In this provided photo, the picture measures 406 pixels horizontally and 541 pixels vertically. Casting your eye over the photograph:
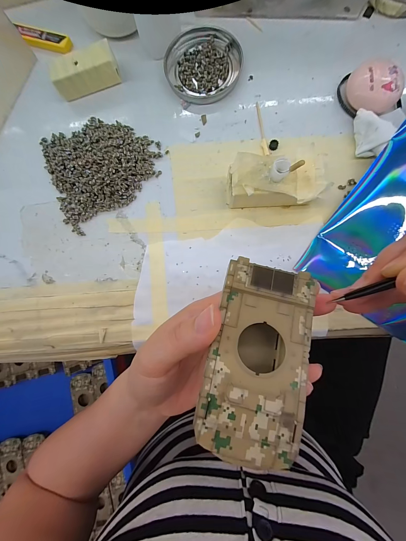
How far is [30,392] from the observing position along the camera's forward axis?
0.639m

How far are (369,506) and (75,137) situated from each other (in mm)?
1449

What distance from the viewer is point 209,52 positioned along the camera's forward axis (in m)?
0.245

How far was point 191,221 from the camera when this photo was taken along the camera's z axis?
0.767 feet

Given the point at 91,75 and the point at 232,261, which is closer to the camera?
the point at 232,261

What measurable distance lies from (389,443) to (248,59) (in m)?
1.313

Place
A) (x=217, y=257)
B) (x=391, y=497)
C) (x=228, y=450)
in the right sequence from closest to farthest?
1. (x=228, y=450)
2. (x=217, y=257)
3. (x=391, y=497)

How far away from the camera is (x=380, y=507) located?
88.4 cm

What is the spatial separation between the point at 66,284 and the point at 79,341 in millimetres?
58

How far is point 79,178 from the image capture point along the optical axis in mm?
236

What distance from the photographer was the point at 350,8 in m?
0.241

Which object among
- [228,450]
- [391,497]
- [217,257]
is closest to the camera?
[228,450]

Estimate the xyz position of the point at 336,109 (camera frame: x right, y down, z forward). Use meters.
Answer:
(0.135, -0.162, 0.234)

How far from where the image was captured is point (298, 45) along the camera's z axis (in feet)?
0.807

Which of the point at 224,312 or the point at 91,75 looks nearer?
the point at 224,312

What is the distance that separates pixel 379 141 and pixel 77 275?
0.314 meters

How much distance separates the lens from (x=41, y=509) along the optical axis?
0.212 m

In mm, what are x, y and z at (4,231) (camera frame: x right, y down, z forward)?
(-209, -41, 246)

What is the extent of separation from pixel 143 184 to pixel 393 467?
1.327 m

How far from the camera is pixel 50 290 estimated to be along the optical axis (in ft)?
0.771

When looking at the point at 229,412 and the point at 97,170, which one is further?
the point at 97,170

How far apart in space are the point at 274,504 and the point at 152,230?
248 millimetres

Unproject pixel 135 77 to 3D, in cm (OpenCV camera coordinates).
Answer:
(-7.2, -20.7, 25.0)
